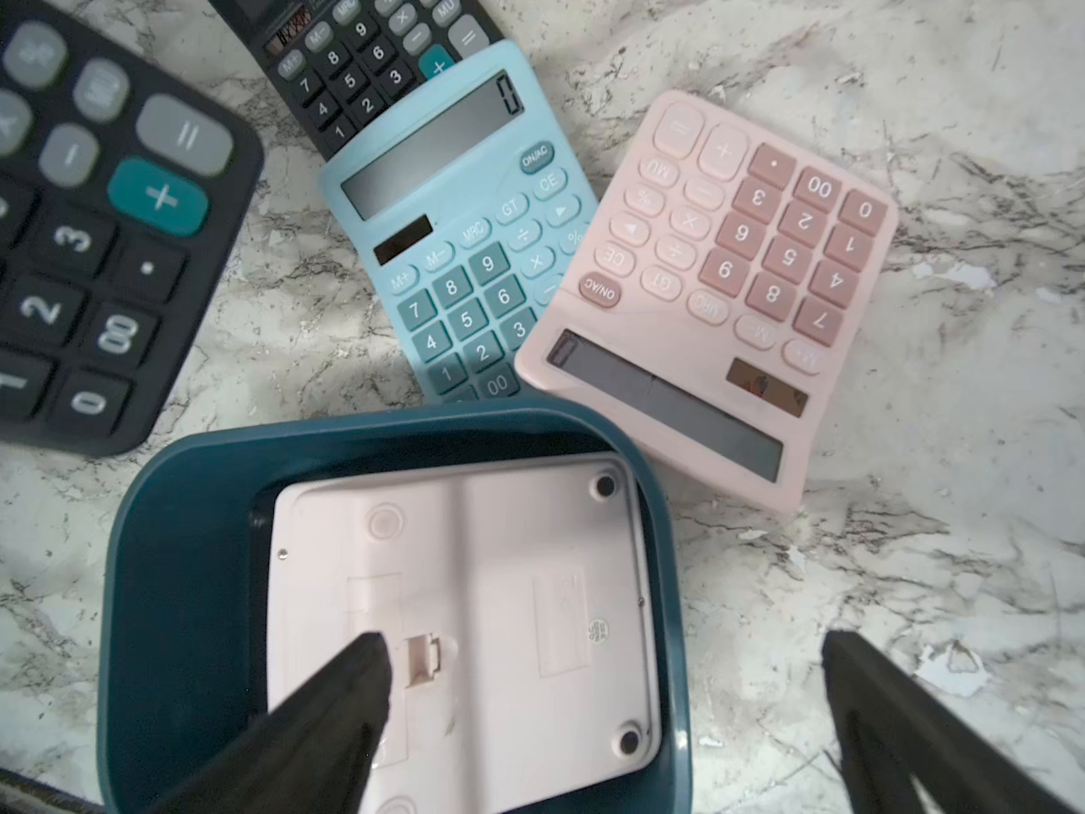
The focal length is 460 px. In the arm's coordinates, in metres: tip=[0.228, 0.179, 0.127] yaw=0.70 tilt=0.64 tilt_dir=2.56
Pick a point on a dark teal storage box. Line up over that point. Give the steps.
Dark teal storage box: at (182, 659)
Where the gripper would land: (644, 572)
Error right in the image ≈ -0.220 m
Error up in the image ≈ -0.047 m
Image right, in the arm's axes = (cos(yaw), sin(yaw)) = (cos(0.70), sin(0.70)) = (0.765, 0.644)
Image up, in the arm's axes = (-sin(yaw), cos(yaw)) = (-0.644, 0.765)
Move = error right · image right + error up · image up = -0.220 · (0.765, 0.644) + (-0.047) · (-0.644, 0.765) = (-0.138, -0.178) m
New position = tip + move = (0.228, 0.179) + (-0.138, -0.178) = (0.090, 0.001) m
Length of the move = √((-0.138)² + (-0.178)²) = 0.225 m
Lined up before the move (within 0.02 m)? 0.225 ≥ 0.02, so no
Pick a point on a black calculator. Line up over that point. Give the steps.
Black calculator: at (101, 173)
Where the gripper would land: (644, 572)
Error right in the image ≈ -0.150 m
Error up in the image ≈ 0.117 m
Image right, in the arm's axes = (cos(yaw), sin(yaw)) = (cos(0.70), sin(0.70)) = (0.765, 0.644)
Image up, in the arm's axes = (-sin(yaw), cos(yaw)) = (-0.644, 0.765)
Move = error right · image right + error up · image up = -0.150 · (0.765, 0.644) + 0.117 · (-0.644, 0.765) = (-0.190, -0.007) m
New position = tip + move = (0.228, 0.179) + (-0.190, -0.007) = (0.038, 0.172) m
Length of the move = √((-0.190)² + (-0.007)²) = 0.190 m
Lined up before the move (within 0.02 m)? 0.190 ≥ 0.02, so no
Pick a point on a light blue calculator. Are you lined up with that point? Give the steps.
Light blue calculator: at (458, 190)
Where the gripper would land: (644, 572)
Error right in the image ≈ -0.086 m
Error up in the image ≈ 0.160 m
Image right, in the arm's axes = (cos(yaw), sin(yaw)) = (cos(0.70), sin(0.70)) = (0.765, 0.644)
Image up, in the arm's axes = (-sin(yaw), cos(yaw)) = (-0.644, 0.765)
Move = error right · image right + error up · image up = -0.086 · (0.765, 0.644) + 0.160 · (-0.644, 0.765) = (-0.169, 0.067) m
New position = tip + move = (0.228, 0.179) + (-0.169, 0.067) = (0.059, 0.246) m
Length of the move = √((-0.169)² + 0.067²) = 0.182 m
Lined up (within 0.02 m)? 0.182 ≥ 0.02, so no
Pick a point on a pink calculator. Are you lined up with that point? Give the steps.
Pink calculator: at (698, 326)
Where the gripper would land: (644, 572)
Error right in the image ≈ 0.023 m
Error up in the image ≈ 0.093 m
Image right, in the arm's axes = (cos(yaw), sin(yaw)) = (cos(0.70), sin(0.70)) = (0.765, 0.644)
Image up, in the arm's axes = (-sin(yaw), cos(yaw)) = (-0.644, 0.765)
Move = error right · image right + error up · image up = 0.023 · (0.765, 0.644) + 0.093 · (-0.644, 0.765) = (-0.042, 0.086) m
New position = tip + move = (0.228, 0.179) + (-0.042, 0.086) = (0.186, 0.265) m
Length of the move = √((-0.042)² + 0.086²) = 0.096 m
Lined up (within 0.02 m)? 0.096 ≥ 0.02, so no
